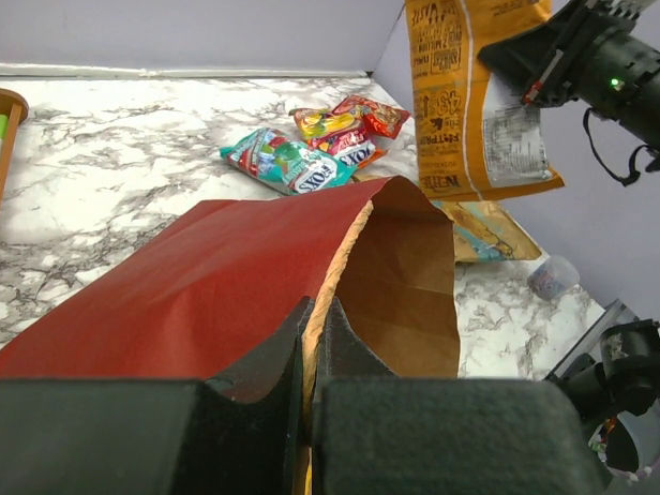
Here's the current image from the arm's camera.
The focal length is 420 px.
> Estimate the camera's range to point (623, 466). Tell me briefly.
52.9cm from the camera.
> What's the depth of point (639, 122) in this frame? Answer in a sentence.
Its depth is about 33.0cm.
> I need to know which is nearer the camera, point (270, 489) or point (28, 226). Answer in a sentence.
Point (270, 489) is closest.
> is point (452, 349) closer than 40cm to the camera
Yep.
> Let me know the depth of point (625, 480). Answer in a sentence.
That's 51.0cm.
> From the camera, how far is point (302, 17)? Tell me briefly.
Estimated at 80.3cm.
